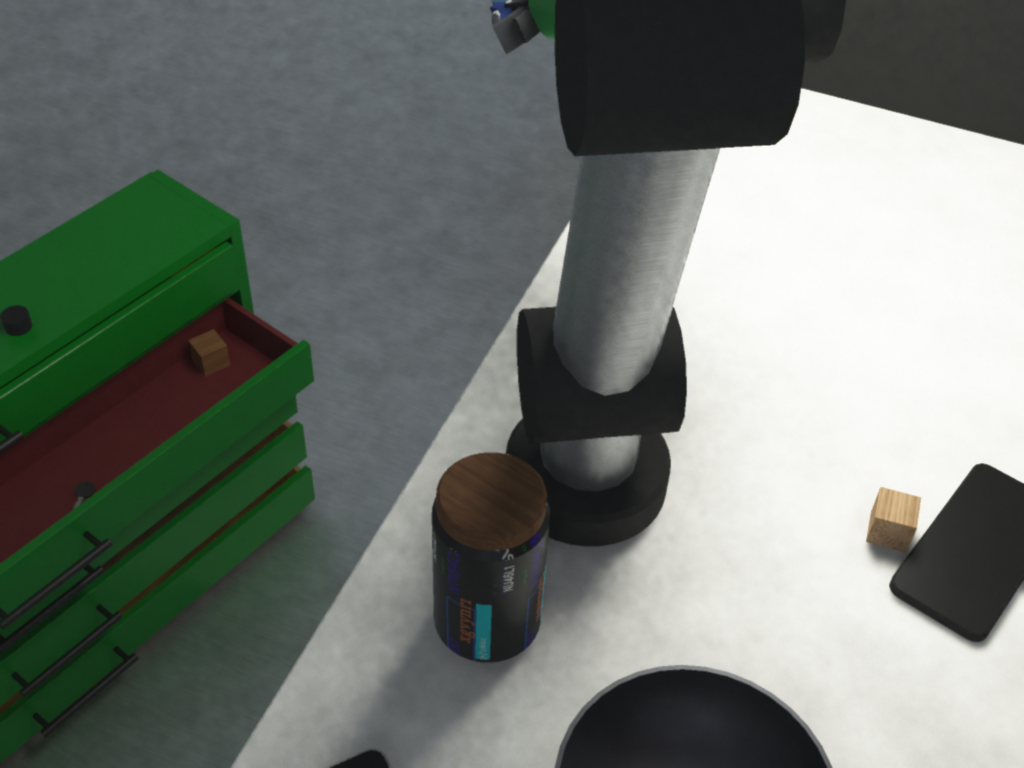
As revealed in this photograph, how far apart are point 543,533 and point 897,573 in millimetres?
280

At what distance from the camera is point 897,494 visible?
92.0 cm

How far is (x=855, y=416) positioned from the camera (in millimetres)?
1009

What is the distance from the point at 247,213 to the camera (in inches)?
95.86

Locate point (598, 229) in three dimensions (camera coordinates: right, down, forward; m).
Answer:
(0.046, -0.082, 0.690)

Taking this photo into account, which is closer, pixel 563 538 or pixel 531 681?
pixel 531 681

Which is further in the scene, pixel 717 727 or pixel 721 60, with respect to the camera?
pixel 717 727

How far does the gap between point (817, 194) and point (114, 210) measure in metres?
0.934

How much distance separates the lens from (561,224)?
2.442 m

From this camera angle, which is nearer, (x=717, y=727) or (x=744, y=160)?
(x=717, y=727)

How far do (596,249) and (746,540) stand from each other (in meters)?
0.311

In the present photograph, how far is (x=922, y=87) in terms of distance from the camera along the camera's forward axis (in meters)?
1.261

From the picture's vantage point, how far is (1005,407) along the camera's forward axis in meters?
1.021

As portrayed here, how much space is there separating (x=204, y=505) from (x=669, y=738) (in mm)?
1069

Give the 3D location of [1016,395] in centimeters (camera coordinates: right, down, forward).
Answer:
(40.0, 0.9, 103.0)

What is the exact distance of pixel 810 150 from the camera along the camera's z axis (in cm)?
124.3

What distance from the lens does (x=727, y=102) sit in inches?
22.94

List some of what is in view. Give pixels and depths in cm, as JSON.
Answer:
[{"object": "jar", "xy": [489, 556], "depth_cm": 76.1}]
